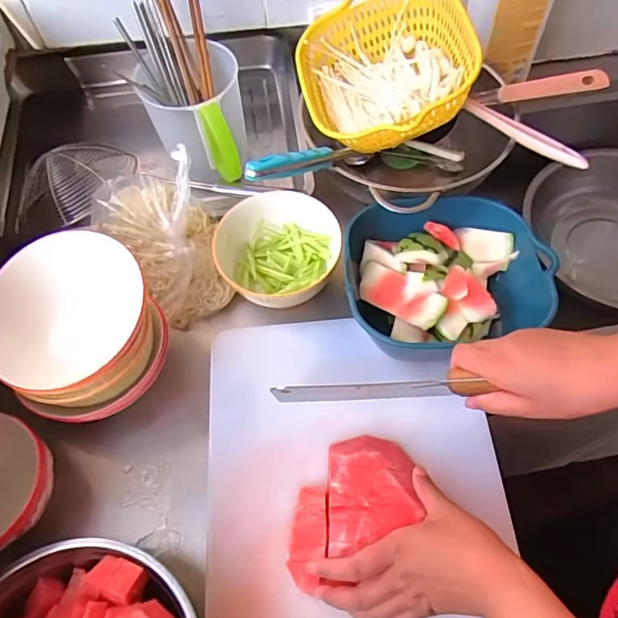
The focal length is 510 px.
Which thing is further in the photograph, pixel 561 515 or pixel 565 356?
pixel 561 515

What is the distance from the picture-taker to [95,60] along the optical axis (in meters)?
0.778

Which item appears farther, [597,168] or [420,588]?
[597,168]

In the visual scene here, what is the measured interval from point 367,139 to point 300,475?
1.240 ft

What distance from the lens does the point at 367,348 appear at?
57.2 cm

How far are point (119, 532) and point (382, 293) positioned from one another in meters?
0.368

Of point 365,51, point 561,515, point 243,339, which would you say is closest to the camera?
point 243,339

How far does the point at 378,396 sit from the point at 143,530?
0.273 meters

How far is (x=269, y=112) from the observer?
878 mm

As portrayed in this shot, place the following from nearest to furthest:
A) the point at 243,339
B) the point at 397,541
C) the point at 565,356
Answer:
1. the point at 565,356
2. the point at 397,541
3. the point at 243,339

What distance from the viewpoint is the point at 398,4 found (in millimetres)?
641

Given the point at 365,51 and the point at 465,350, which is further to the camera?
the point at 365,51

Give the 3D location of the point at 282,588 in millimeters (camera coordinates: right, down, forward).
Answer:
(-25, 264, 480)

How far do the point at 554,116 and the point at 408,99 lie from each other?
1.200 ft

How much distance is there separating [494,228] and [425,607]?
16.09 inches

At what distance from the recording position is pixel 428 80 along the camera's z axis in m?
0.596

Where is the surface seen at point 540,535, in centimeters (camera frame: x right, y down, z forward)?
(42.5, 41.6, 92.0)

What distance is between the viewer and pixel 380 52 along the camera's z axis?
66.6 centimetres

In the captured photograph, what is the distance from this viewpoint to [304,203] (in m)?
0.615

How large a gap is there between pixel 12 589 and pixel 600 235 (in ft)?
3.230

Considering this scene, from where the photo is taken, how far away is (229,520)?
0.520 m

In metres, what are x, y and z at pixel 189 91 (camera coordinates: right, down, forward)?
(-0.153, -0.279, 0.654)

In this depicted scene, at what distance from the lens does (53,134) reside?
838 mm
